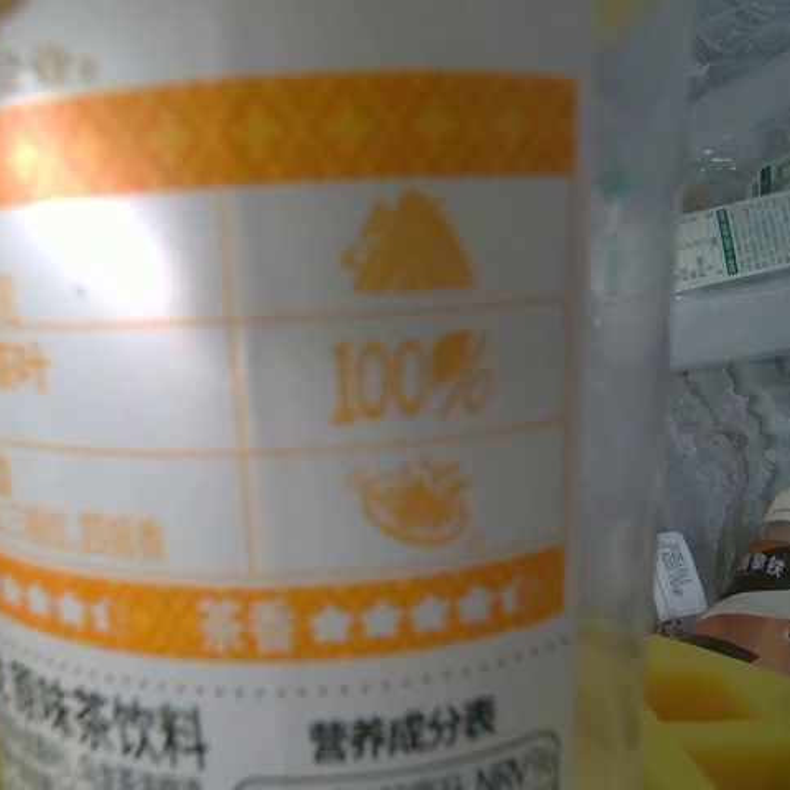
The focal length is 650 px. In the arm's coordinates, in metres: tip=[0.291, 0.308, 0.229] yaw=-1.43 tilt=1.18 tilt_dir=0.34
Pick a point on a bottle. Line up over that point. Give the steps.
Bottle: at (782, 618)
Where the gripper would land: (336, 639)
Error right in the image ≈ 0.080 m
Error up in the image ≈ 0.043 m
Image right, in the arm's axes = (cos(yaw), sin(yaw)) = (cos(-1.43), sin(-1.43)) = (0.140, -0.990)
Image up, in the arm's axes = (-sin(yaw), cos(yaw)) = (0.990, 0.140)
Move = error right × image right + error up × image up = 0.080 × (0.140, -0.990) + 0.043 × (0.990, 0.140) = (0.054, -0.073) m
New position = tip + move = (0.291, 0.308) + (0.054, -0.073) = (0.345, 0.235) m
Distance to move = √(0.054² + (-0.073)²) = 0.091 m
Already lined up (within 0.02 m)? 0.091 ≥ 0.02, so no
